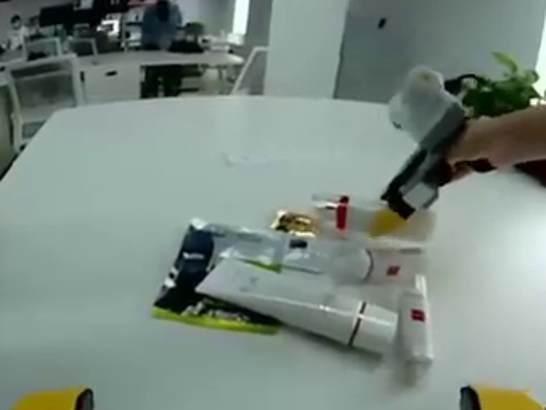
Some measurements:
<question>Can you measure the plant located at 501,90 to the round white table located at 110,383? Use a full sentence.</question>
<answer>The real-world distance between the plant located at 501,90 and the round white table located at 110,383 is approximately 115.2 centimetres.</answer>
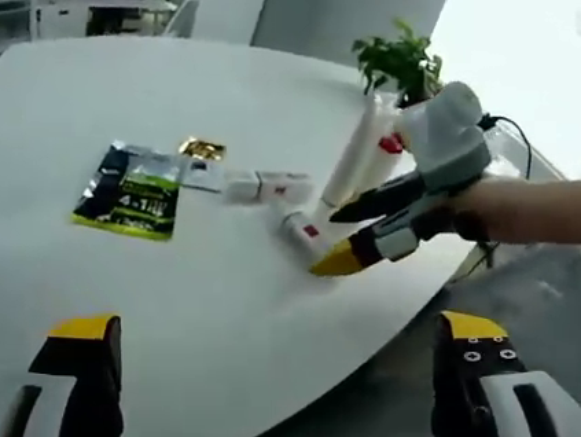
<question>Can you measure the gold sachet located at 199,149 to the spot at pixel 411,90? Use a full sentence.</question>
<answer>The real-world distance between the gold sachet located at 199,149 and the spot at pixel 411,90 is approximately 86.7 centimetres.</answer>
